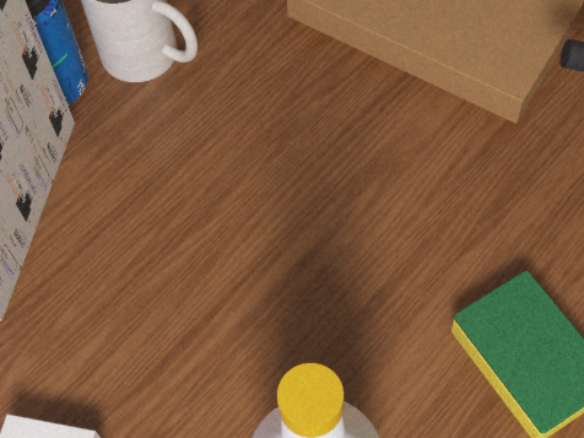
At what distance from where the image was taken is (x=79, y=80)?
0.894 metres

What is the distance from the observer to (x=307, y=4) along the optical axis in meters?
0.914

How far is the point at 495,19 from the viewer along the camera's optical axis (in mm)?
893

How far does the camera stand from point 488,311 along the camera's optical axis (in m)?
0.768

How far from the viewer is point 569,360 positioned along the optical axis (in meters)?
0.747

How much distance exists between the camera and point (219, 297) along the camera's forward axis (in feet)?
2.677

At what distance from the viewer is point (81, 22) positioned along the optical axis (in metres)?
0.953

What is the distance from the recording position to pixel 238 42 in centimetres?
93.5

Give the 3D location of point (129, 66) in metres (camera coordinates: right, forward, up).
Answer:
(-0.142, 0.899, 0.133)

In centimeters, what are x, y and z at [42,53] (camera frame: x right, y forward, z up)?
(-19.5, 80.4, 12.9)

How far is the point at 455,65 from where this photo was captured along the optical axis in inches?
34.30
